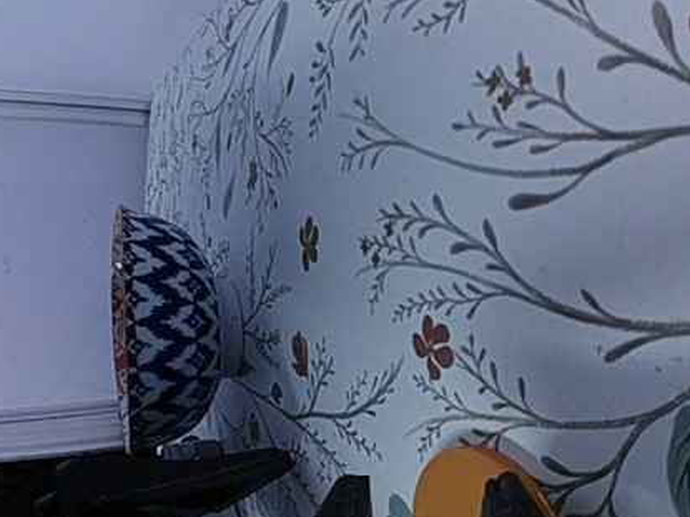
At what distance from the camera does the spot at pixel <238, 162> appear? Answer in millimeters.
267

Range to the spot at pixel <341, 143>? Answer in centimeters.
16.6

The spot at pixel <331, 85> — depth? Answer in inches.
6.8

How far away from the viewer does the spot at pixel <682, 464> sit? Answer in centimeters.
6.9

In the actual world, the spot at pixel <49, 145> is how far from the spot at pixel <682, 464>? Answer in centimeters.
72.2

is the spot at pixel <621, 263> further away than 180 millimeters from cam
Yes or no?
No

